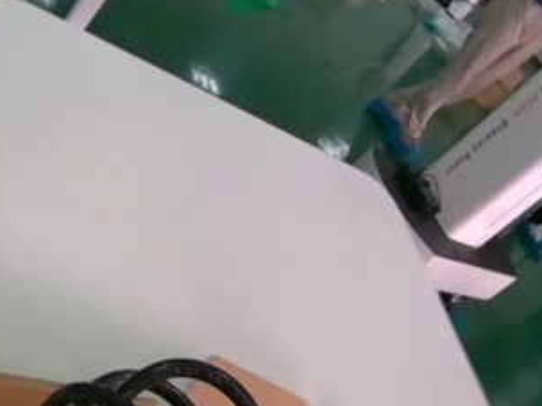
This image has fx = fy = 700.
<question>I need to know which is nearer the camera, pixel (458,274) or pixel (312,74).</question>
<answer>pixel (458,274)</answer>
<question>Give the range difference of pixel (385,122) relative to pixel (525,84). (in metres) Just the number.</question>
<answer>1.09</answer>
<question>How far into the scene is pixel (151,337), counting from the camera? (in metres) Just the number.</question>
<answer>0.50</answer>
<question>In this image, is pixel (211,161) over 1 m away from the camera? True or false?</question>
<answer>False.</answer>
